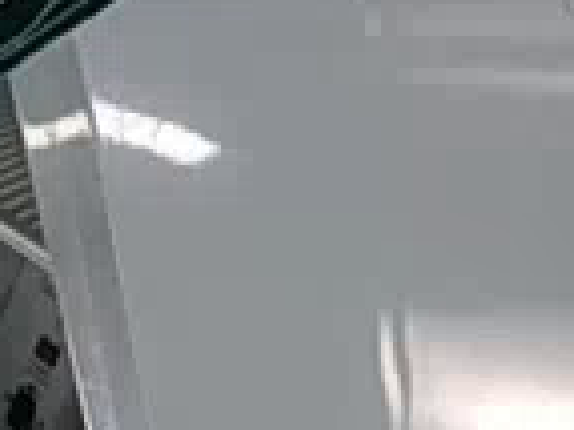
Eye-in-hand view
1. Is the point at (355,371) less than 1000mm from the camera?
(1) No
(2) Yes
(2)
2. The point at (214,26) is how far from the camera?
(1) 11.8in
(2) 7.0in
(1)
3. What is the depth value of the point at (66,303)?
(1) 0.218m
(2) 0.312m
(2)
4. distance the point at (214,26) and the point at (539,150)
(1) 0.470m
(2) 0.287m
(2)
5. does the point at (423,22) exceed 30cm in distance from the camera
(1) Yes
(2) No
(1)
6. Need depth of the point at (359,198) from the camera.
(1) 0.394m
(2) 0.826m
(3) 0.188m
(1)
